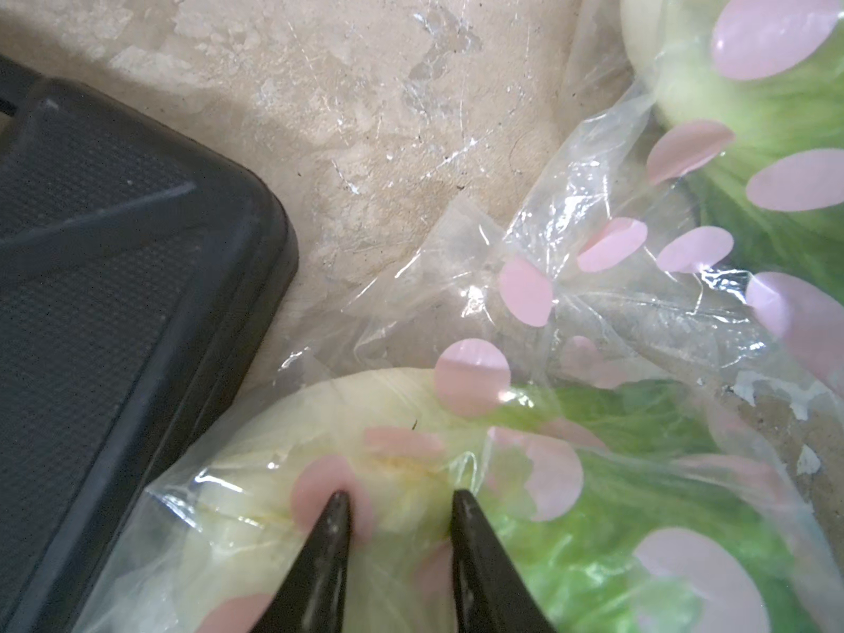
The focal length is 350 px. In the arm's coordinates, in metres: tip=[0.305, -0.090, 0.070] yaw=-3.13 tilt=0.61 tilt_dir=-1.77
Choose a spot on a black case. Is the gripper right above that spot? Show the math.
Black case: at (65, 275)
Spot straight below the gripper: (404, 513)
Error right in the image ≈ -0.086 m
Error up in the image ≈ 0.058 m
Image right, in the arm's axes = (cos(yaw), sin(yaw)) = (cos(-3.13), sin(-3.13)) = (-1.000, -0.012)
Image up, in the arm's axes = (-sin(yaw), cos(yaw)) = (0.012, -1.000)
Move = error right × image right + error up × image up = -0.086 × (-1.000, -0.012) + 0.058 × (0.012, -1.000) = (0.087, -0.057) m
Goal = tip + move = (0.305, -0.090) + (0.087, -0.057) = (0.392, -0.147) m
Length of the move = √(0.087² + (-0.057)²) = 0.104 m
Lined up (within 0.02 m)? 0.104 ≥ 0.02, so no
